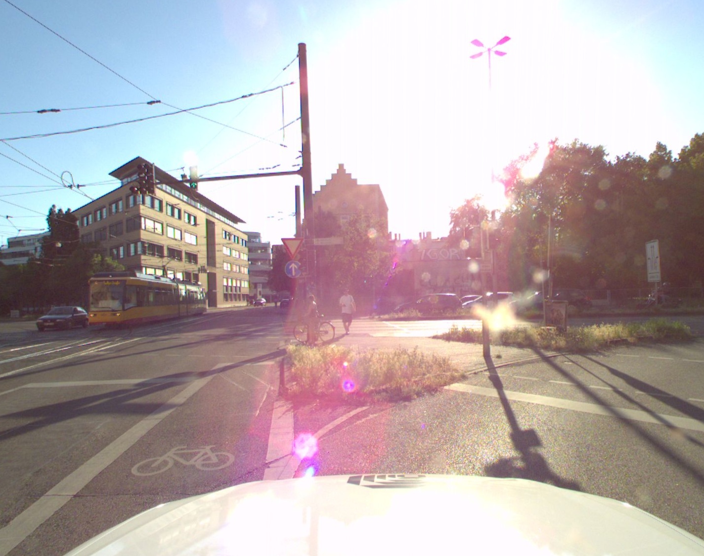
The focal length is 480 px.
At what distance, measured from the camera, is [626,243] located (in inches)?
1509

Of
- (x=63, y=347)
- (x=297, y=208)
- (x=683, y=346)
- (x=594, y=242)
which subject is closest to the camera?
(x=683, y=346)

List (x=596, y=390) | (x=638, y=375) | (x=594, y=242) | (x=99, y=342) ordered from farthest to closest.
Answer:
(x=594, y=242)
(x=99, y=342)
(x=638, y=375)
(x=596, y=390)

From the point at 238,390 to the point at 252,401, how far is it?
996 millimetres

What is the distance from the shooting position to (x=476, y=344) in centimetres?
1388

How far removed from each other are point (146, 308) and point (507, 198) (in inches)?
1966

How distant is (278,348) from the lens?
49.1 feet

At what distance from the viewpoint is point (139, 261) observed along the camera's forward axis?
6923cm

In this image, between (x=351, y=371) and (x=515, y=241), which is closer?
(x=351, y=371)

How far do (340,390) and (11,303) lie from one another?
8480cm

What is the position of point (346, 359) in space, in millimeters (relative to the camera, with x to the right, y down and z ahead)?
(-77, 1567, 9277)

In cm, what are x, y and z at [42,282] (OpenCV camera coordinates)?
(-4141, 71, 6722)

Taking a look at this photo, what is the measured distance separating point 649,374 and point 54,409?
9785 millimetres

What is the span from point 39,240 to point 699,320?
80029mm

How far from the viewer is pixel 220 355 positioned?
13688 mm

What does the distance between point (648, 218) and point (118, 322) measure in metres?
38.7

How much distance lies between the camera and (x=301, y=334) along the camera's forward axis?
782 inches

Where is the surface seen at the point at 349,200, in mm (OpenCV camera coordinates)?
(-161, -12649, 80020)

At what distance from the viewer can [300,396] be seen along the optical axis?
24.2 ft

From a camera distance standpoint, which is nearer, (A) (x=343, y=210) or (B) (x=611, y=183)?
(B) (x=611, y=183)

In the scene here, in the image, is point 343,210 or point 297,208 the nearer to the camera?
point 297,208

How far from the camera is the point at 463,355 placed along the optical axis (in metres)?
11.6

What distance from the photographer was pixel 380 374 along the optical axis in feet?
26.5
